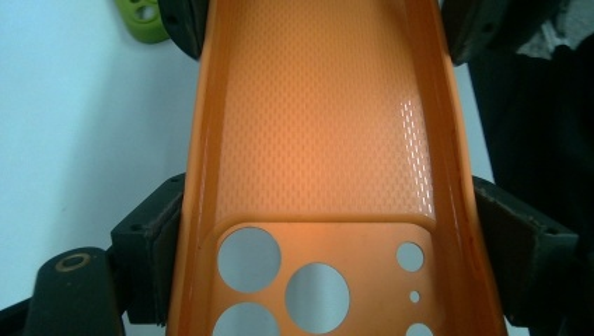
**How far is the surface at (352, 322) to the surface at (514, 245)? I need it in m. Reply in plain English.**
I get 0.039 m.

**Okay, the surface at (352, 322) versus the surface at (107, 216): which one's closer to the camera? Reply in plain English.**
That's the surface at (352, 322).

**what depth is the case seen at (315, 140) at
I need it in m. Reply in plain English.**
0.086 m, roughly.

